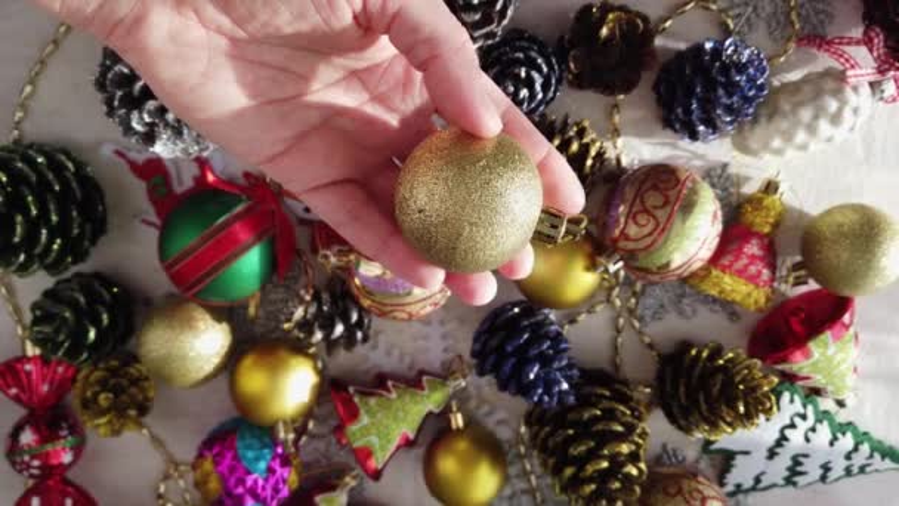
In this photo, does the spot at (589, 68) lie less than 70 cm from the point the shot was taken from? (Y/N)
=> Y
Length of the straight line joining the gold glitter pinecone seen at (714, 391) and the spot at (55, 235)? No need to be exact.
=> 26 cm
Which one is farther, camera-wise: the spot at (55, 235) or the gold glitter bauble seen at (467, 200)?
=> the spot at (55, 235)
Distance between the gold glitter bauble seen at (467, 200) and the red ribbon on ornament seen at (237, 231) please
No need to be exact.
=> 12 cm
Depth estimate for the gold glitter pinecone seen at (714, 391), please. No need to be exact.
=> 43 cm
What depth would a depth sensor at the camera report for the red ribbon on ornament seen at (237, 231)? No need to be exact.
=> 44 cm
